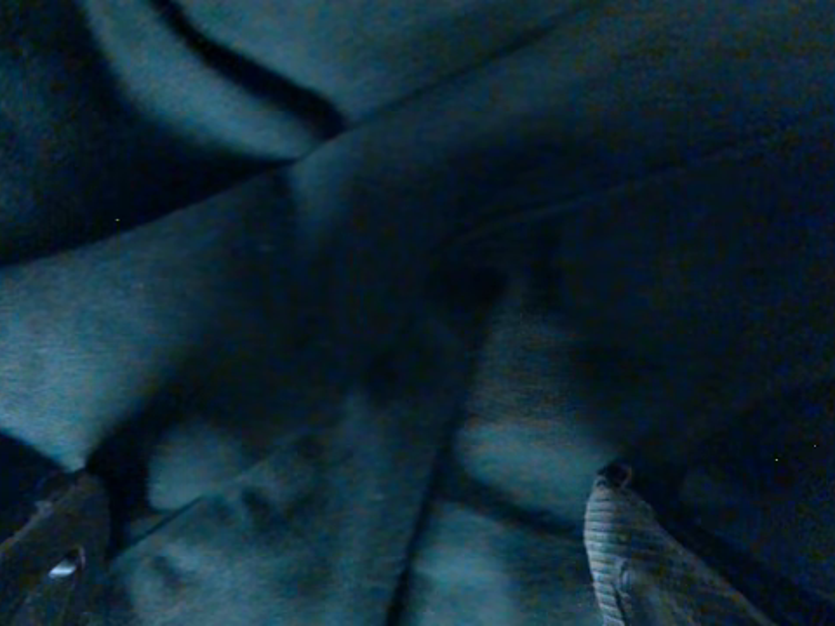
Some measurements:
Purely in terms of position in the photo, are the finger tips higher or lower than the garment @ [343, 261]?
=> The finger tips are lower in the photo.
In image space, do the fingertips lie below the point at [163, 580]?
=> No.
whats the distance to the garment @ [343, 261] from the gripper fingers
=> My estimate: 1.7 inches.
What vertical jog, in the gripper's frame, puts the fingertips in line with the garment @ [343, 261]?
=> It's 1.6 inches up.
